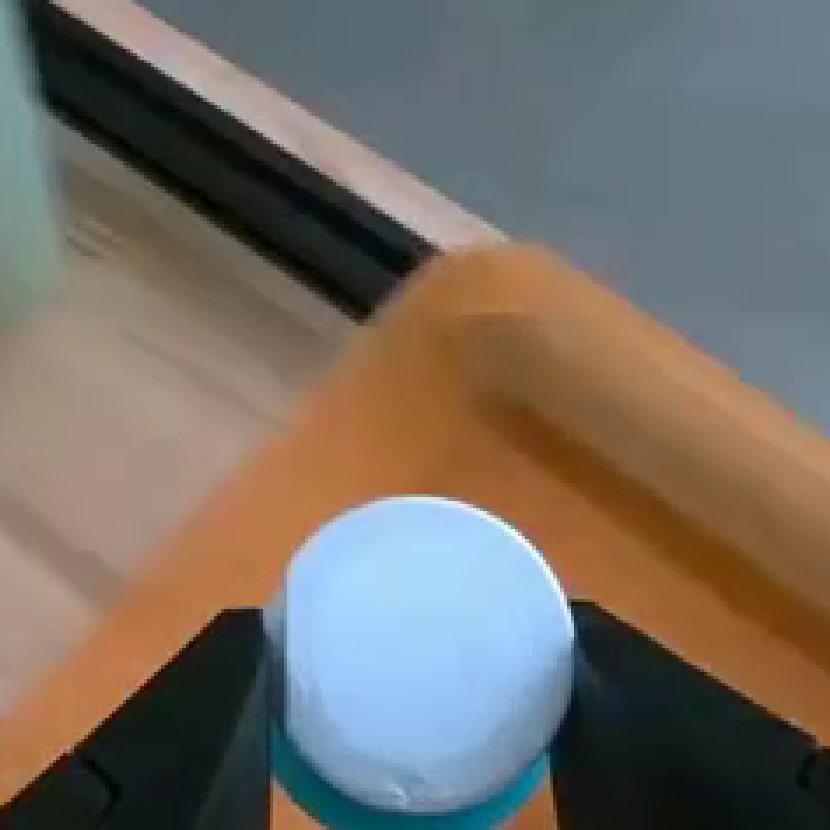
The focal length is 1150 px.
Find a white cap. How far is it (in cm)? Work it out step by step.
Position in the image: (418, 614)
Edges: (420, 499), (420, 814)
Apparent span = 814 - 499 = 315 px
Actual span: about 2.6 cm
Depth = focal length * actual span / apparent span = 1150 * 2.6 / 315 = 9.5 cm
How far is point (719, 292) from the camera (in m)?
1.18
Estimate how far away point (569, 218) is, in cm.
122.7
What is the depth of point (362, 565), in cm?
9.5
